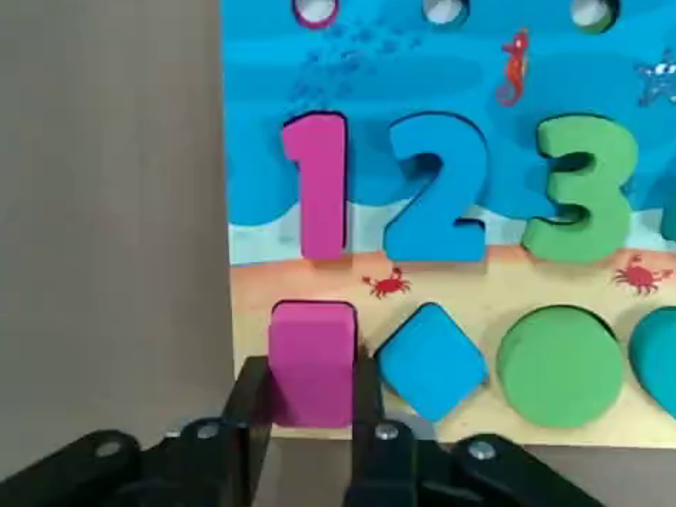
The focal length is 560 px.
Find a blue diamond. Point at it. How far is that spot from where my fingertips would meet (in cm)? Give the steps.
Where the fingertips would meet: pixel (314, 387), depth ≈ 15.6 cm
Blue diamond: pixel (434, 360), depth ≈ 15.5 cm
Forward = object depth - fingertip depth = 15.5 - 15.6 = -0.1 cm
Right of the fingertips ≈ 3.4 cm
Down from the fingertips ≈ -0.8 cm
Total distance = √(forward² + right² + down²) = √((-0.1)² + 3.4² + (-0.8)²) = 3.5 cm
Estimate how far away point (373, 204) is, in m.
0.151
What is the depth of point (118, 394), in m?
0.172
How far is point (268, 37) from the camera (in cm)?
14.2
